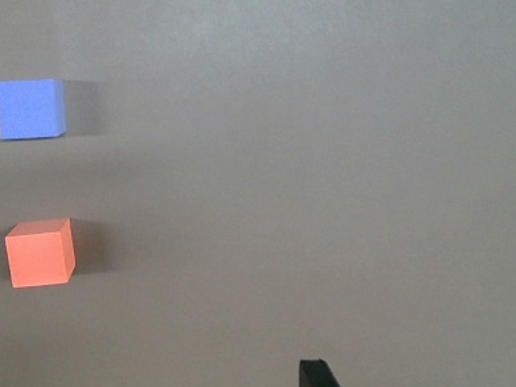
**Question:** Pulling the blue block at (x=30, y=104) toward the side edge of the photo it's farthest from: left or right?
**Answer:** right

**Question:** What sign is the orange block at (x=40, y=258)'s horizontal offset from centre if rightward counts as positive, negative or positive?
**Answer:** negative

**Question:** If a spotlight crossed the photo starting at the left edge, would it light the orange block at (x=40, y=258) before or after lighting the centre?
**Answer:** before

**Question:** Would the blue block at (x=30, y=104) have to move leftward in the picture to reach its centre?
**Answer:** no

